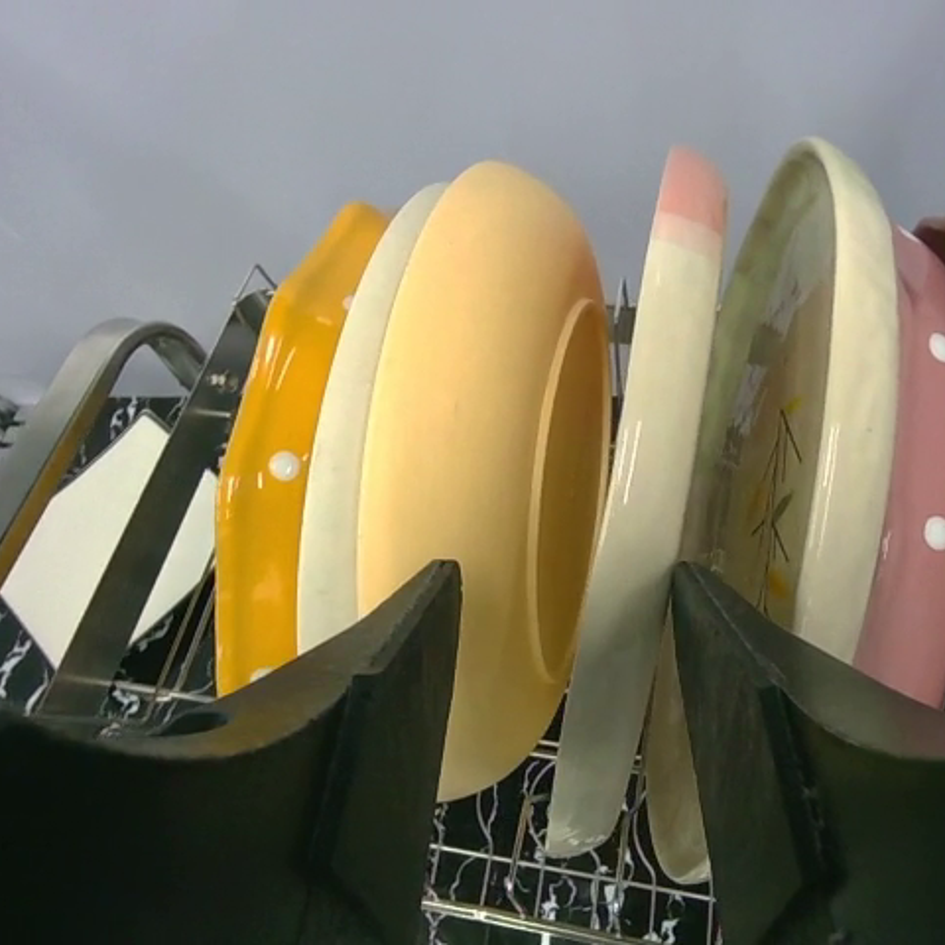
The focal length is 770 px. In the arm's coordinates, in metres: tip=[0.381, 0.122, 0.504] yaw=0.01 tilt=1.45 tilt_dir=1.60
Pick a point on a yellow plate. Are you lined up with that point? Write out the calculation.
Yellow plate: at (489, 414)
Where the gripper would land, going straight down: (662, 875)
Error right in the image ~ -0.017 m
Error up in the image ~ 0.042 m
Image right, in the arm's axes = (cos(yaw), sin(yaw)) = (cos(0.01), sin(0.01)) = (1.000, 0.010)
Image up, in the arm's axes = (-sin(yaw), cos(yaw)) = (-0.010, 1.000)
Move = error right * image right + error up * image up = -0.017 * (1.000, 0.010) + 0.042 * (-0.010, 1.000) = (-0.017, 0.042) m
Goal = tip + move = (0.381, 0.122) + (-0.017, 0.042) = (0.364, 0.164) m
Distance to move = sqrt((-0.017)**2 + 0.042**2) = 0.045 m
Lined up (within 0.02 m)? 0.045 >= 0.02, so no
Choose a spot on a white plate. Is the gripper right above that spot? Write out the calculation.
White plate: at (629, 589)
Where the gripper would land, going straight down: (662, 875)
Error right in the image ~ 0.013 m (measured parallel to the ground, though from here the point appears left of the landing spot)
Error up in the image ~ -0.005 m (measured parallel to the ground, though from here the point appears above the landing spot)
Image right, in the arm's axes = (cos(yaw), sin(yaw)) = (cos(0.01), sin(0.01)) = (1.000, 0.010)
Image up, in the arm's axes = (-sin(yaw), cos(yaw)) = (-0.010, 1.000)
Move = error right * image right + error up * image up = 0.013 * (1.000, 0.010) + (-0.005) * (-0.010, 1.000) = (0.013, -0.005) m
Goal = tip + move = (0.381, 0.122) + (0.013, -0.005) = (0.394, 0.117) m
Distance to move = sqrt(0.013**2 + (-0.005)**2) = 0.014 m
Lined up (within 0.02 m)? 0.014 < 0.02, so yes
